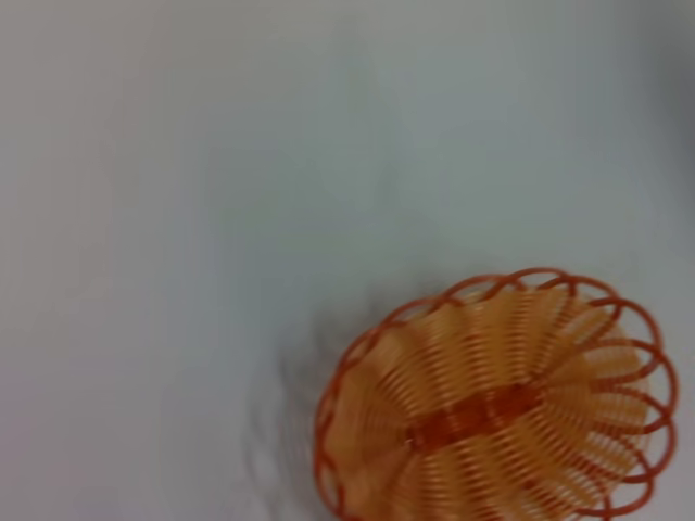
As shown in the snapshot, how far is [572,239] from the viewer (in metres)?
0.367

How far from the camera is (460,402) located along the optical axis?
0.337 metres

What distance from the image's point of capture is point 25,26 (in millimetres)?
352

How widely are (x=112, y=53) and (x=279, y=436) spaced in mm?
219

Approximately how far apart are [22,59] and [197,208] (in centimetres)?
12.0

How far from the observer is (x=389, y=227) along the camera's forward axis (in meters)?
0.356

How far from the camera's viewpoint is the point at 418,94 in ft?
1.200

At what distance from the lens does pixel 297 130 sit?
1.171ft

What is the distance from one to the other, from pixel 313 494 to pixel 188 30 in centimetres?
25.1

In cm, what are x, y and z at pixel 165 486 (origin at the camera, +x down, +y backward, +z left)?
(10.7, -32.9, 8.9)

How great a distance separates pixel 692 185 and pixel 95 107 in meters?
0.329

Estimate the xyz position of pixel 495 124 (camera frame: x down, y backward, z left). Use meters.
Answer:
(-0.080, -0.369, -0.082)

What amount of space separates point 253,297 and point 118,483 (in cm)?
11.1

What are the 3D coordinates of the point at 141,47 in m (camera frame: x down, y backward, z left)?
(-0.117, -0.356, 0.109)

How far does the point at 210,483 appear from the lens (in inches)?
13.02

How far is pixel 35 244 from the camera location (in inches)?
13.35

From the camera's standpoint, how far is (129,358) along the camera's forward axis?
1.096 ft

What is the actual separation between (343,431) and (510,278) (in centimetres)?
12.0
